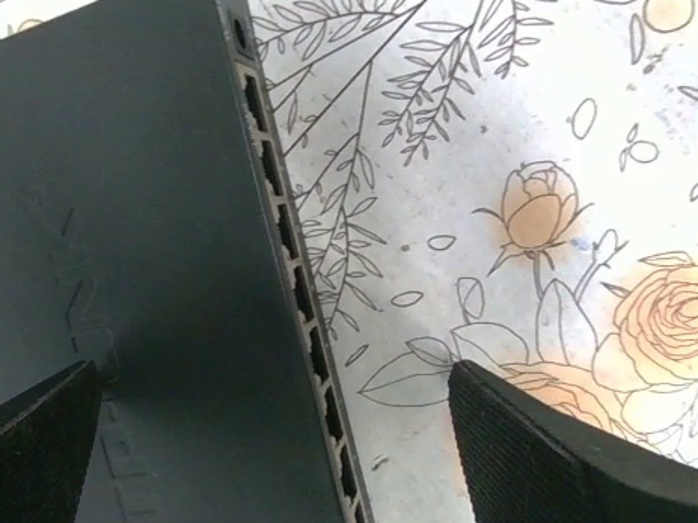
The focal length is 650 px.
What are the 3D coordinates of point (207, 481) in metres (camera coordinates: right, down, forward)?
(-0.032, 0.050, 0.143)

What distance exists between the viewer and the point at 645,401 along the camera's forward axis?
0.149m

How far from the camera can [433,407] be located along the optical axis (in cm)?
15.8

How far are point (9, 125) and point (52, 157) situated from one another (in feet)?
0.042

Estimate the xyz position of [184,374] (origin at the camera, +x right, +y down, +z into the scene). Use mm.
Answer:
(-37, 25, 141)

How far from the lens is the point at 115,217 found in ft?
0.457

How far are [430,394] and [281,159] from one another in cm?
6.6

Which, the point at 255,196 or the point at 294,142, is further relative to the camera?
the point at 294,142

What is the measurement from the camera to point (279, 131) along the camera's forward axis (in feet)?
0.510

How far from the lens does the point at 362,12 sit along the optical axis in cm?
14.9

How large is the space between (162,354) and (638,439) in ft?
0.356

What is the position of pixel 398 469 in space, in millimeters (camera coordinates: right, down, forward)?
(12, 52, 161)

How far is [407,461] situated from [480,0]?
0.354ft

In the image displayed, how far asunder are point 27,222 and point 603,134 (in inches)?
5.07

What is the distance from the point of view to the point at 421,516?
0.531 ft

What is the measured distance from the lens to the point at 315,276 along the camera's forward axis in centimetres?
15.9

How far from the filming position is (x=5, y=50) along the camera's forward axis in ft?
0.456

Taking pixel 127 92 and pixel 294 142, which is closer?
pixel 127 92

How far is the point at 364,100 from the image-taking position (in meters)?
0.151

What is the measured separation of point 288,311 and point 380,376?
36 mm
